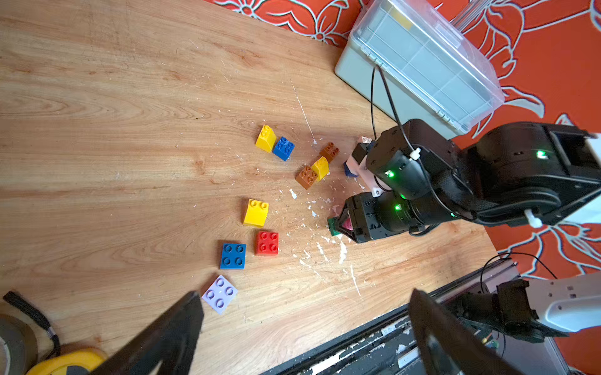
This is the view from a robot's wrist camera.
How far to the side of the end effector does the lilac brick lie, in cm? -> 10.7cm to the left.
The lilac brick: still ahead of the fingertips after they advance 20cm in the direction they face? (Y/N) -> N.
